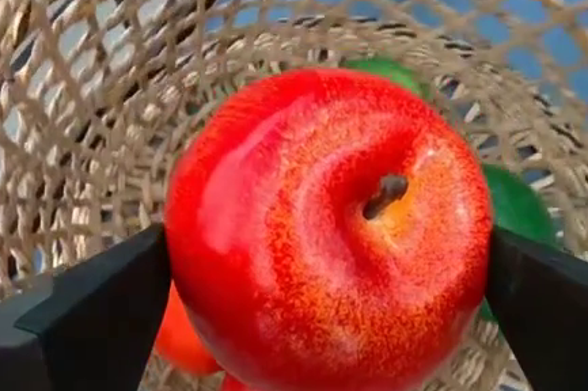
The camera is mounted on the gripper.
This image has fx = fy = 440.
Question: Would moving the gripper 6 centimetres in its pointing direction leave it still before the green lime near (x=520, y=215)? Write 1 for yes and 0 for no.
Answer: 1

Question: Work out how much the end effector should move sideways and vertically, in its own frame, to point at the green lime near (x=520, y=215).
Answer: Right by 10.0 centimetres, down by 3.3 centimetres

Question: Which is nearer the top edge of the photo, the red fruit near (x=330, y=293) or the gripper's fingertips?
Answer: The gripper's fingertips

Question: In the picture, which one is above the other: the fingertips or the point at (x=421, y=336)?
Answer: The fingertips

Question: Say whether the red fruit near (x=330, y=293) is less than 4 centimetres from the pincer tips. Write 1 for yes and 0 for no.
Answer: 1

